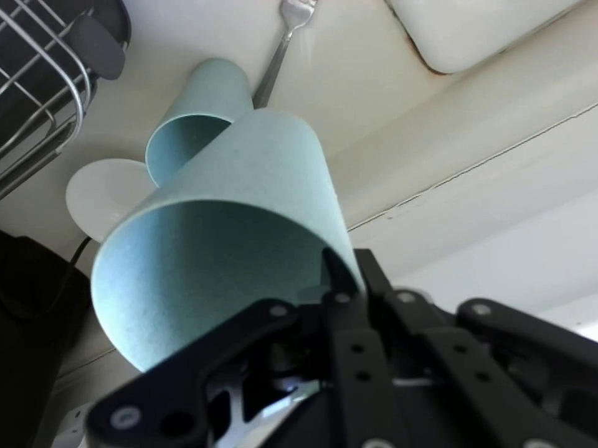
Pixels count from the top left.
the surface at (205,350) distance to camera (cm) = 10
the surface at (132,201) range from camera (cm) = 50
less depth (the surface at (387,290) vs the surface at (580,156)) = surface at (387,290)
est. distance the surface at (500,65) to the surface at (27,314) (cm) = 56
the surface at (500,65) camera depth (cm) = 42
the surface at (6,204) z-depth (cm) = 52
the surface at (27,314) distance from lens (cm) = 51
